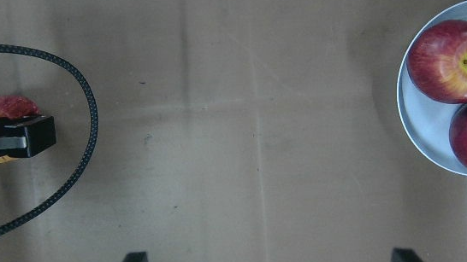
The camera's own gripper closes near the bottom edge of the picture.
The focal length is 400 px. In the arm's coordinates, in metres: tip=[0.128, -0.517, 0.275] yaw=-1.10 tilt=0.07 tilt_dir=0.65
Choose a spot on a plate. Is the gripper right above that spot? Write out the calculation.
Plate: pixel (425, 117)
Going straight down, the gripper lands at: (253, 160)
Error right in the image ~ 0.181 m
Error up in the image ~ 0.043 m
Image right, in the arm's axes = (cos(yaw), sin(yaw)) = (cos(-1.10), sin(-1.10)) = (0.454, -0.891)
Image up, in the arm's axes = (-sin(yaw), cos(yaw)) = (0.891, 0.454)
Move = error right * image right + error up * image up = 0.181 * (0.454, -0.891) + 0.043 * (0.891, 0.454) = (0.120, -0.142) m
Goal = tip + move = (0.128, -0.517) + (0.120, -0.142) = (0.248, -0.659) m
Length of the move = sqrt(0.120**2 + (-0.142)**2) = 0.186 m
Lined up (within 0.02 m)? 0.186 >= 0.02, so no
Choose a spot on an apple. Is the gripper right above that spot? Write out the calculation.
Apple: pixel (455, 59)
Going straight down, the gripper lands at: (253, 160)
Error right in the image ~ 0.178 m
Error up in the image ~ 0.097 m
Image right, in the arm's axes = (cos(yaw), sin(yaw)) = (cos(-1.10), sin(-1.10)) = (0.454, -0.891)
Image up, in the arm's axes = (-sin(yaw), cos(yaw)) = (0.891, 0.454)
Move = error right * image right + error up * image up = 0.178 * (0.454, -0.891) + 0.097 * (0.891, 0.454) = (0.167, -0.115) m
Goal = tip + move = (0.128, -0.517) + (0.167, -0.115) = (0.295, -0.632) m
Length of the move = sqrt(0.167**2 + (-0.115)**2) = 0.203 m
Lined up (within 0.02 m)? 0.203 >= 0.02, so no
